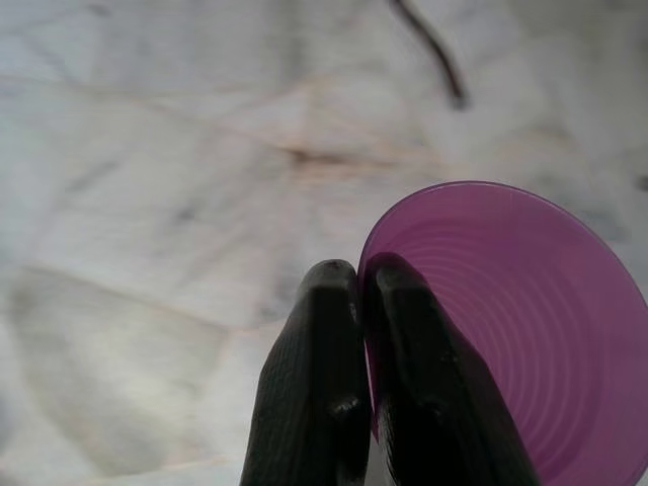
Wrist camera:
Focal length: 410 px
pixel (148, 44) depth value	78.4 centimeters.
closer: pixel (548, 407) or pixel (94, 92)	Pixel (548, 407).
pixel (359, 37) z-depth	80.1 centimeters.
